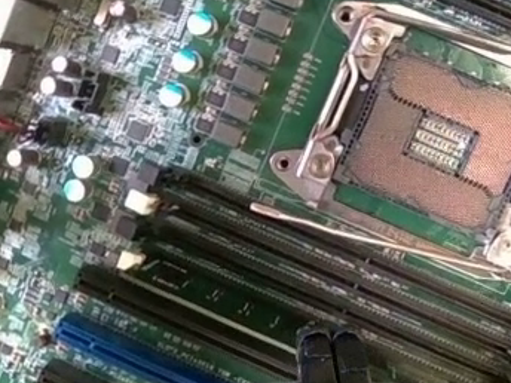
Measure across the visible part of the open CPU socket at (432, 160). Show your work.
True span ≈ 7.5 cm
Edge pixels: (401, 240), (483, 35)
Span in pixels = √((483 - 401)² + (240 - 35)²) = 221 px
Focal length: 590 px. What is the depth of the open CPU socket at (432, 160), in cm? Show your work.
Depth = focal length · true span / span in pixels = 590 · 7.5 / 221 = 20.0 cm
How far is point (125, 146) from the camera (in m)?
0.214
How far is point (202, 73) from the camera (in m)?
0.209
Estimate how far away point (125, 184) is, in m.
0.215
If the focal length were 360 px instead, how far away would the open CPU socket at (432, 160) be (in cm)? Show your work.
Depth = focal length · true span / span in pixels = 360 · 7.5 / 221 = 12.2 cm
